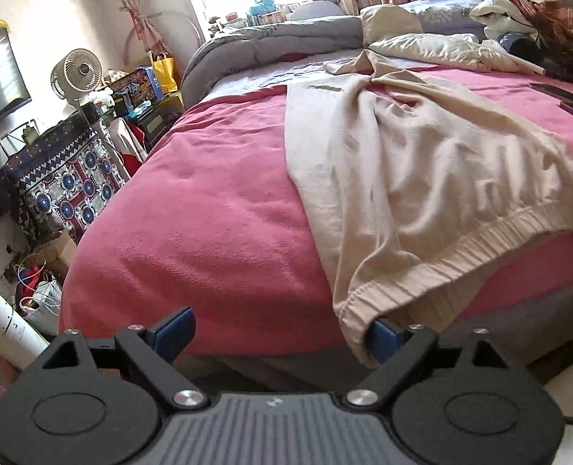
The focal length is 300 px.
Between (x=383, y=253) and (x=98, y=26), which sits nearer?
(x=383, y=253)

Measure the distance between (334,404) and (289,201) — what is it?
18.9cm

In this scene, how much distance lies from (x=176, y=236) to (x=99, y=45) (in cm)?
257.0

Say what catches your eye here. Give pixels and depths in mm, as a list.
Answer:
- patterned cloth (66, 179): 1032 mm
- pink bedspread (213, 222): 230 mm
- white fan (76, 74): 961 mm

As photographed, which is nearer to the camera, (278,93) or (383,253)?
(383,253)

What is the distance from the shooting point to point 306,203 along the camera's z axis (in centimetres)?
22.4

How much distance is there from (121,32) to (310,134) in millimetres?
2652

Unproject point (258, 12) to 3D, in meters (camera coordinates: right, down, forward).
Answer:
(-0.270, -2.260, 2.400)

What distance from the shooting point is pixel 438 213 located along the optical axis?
0.171 meters

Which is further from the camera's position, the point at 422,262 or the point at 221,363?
the point at 221,363

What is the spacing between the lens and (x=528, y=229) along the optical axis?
154mm

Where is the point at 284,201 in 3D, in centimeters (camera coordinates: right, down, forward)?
(-0.1, -2.6, 24.0)

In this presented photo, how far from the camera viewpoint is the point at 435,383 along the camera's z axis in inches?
2.37

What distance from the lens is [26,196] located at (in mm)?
794

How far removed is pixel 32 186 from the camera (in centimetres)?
82.6

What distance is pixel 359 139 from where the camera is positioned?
26.5 centimetres

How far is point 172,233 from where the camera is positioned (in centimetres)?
22.6

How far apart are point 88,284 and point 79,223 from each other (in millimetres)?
1143
